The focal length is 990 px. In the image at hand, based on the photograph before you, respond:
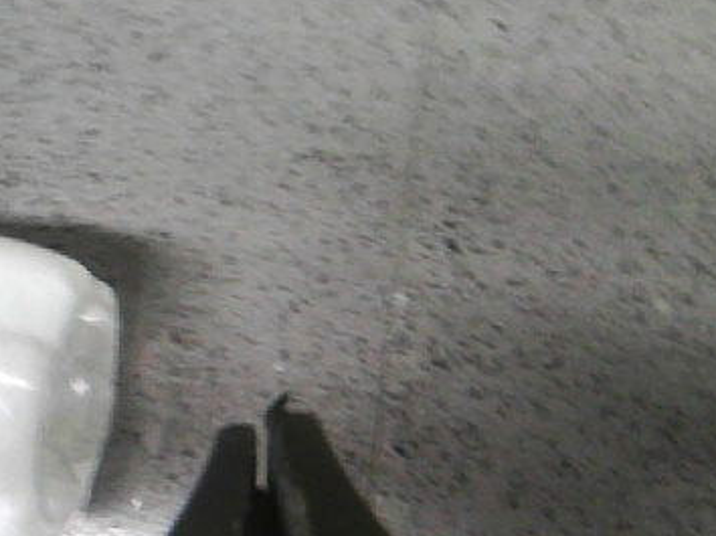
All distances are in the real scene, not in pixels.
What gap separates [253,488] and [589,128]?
0.648ft

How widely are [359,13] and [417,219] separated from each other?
0.061m

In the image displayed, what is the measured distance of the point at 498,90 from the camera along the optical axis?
27.3 cm

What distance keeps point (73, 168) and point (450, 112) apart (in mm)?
105

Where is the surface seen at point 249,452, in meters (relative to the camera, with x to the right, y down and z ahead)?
(-0.011, 0.019, 0.105)

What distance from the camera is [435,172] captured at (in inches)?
10.62

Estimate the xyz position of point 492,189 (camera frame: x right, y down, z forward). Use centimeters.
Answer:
(3.5, -2.1, 26.9)

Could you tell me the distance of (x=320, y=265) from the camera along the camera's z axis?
0.266m

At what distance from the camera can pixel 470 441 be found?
259 mm

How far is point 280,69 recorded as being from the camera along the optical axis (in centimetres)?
27.5

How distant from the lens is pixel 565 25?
27.6 centimetres

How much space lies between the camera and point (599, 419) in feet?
0.852

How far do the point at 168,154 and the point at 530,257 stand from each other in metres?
0.101

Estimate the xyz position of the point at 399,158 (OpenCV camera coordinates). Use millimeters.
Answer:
(11, -30, 271)

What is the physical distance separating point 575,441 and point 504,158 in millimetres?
75

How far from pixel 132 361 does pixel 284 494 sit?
6.91 inches

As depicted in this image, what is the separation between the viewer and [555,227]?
267 millimetres

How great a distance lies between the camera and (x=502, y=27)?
0.276 m
